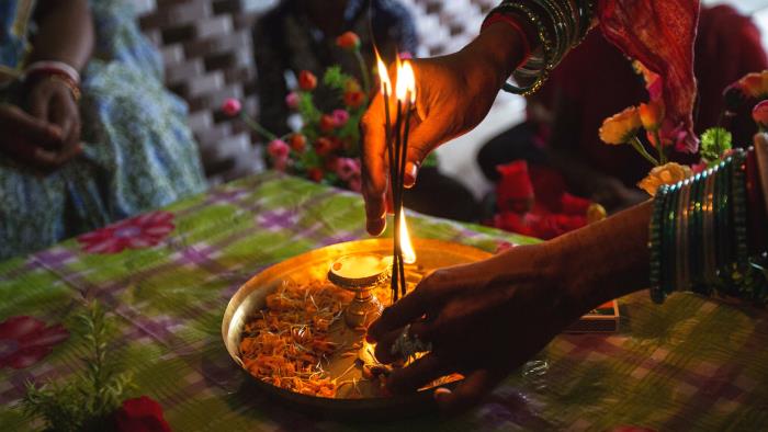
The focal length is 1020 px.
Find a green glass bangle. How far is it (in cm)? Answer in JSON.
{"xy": [656, 243], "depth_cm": 59.3}
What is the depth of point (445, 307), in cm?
61.1
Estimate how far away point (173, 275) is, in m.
0.839
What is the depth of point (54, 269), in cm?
86.5
